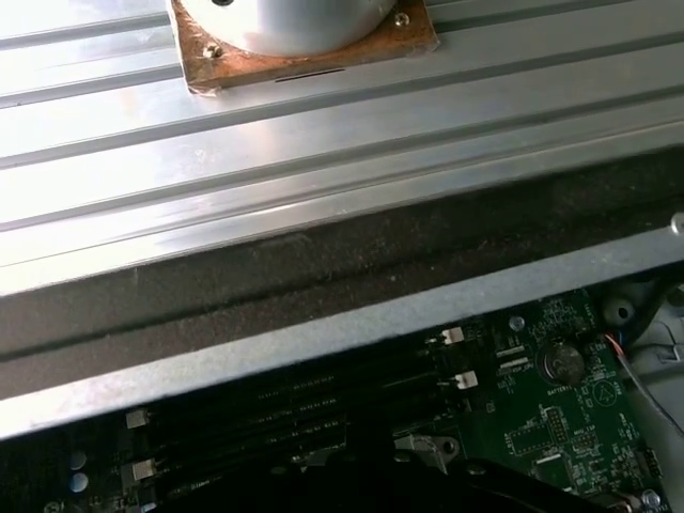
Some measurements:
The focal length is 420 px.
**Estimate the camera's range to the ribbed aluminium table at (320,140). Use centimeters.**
25.4 cm.

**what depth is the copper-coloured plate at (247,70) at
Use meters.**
0.252 m.

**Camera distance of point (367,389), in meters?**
0.200 m.

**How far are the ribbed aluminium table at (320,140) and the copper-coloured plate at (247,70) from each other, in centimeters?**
6.0 cm.

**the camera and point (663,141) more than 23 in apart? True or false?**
False.

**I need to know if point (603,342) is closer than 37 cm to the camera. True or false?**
True.

